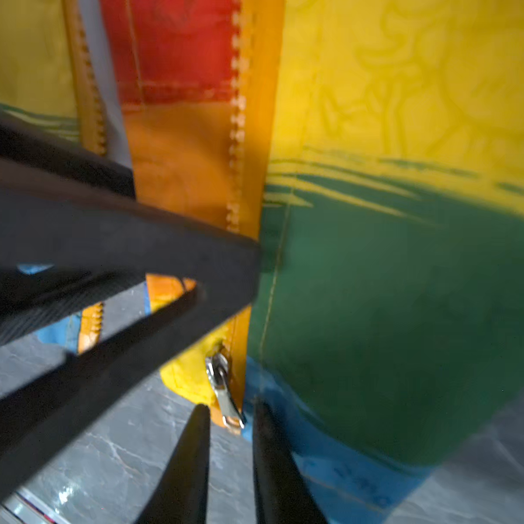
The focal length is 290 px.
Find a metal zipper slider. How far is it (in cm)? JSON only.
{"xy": [215, 361], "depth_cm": 10.0}
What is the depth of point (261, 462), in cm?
7.2
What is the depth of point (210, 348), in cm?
10.0
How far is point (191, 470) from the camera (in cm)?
6.7
